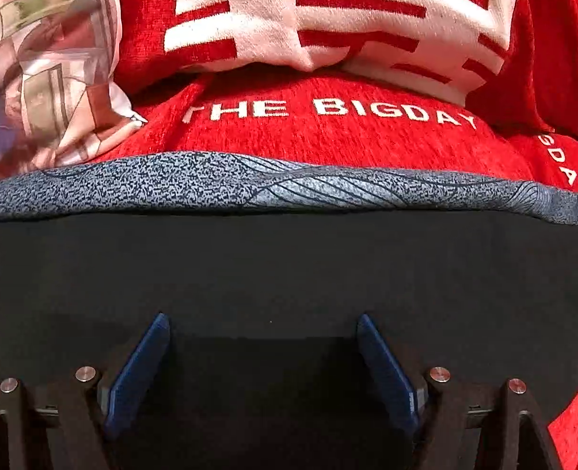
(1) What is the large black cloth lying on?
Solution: the red fabric
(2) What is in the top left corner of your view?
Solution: It is a piece of plaid fabric in pale and dark tones.
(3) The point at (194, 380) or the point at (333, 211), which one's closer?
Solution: the point at (194, 380)
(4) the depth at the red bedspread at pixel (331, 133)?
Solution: about 21.2 centimeters
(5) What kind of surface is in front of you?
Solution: a red fabric cover with lettering
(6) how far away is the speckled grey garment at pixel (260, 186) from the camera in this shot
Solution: about 15.2 centimeters
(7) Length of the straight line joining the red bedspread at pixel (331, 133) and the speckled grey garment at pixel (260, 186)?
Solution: about 9.3 centimeters
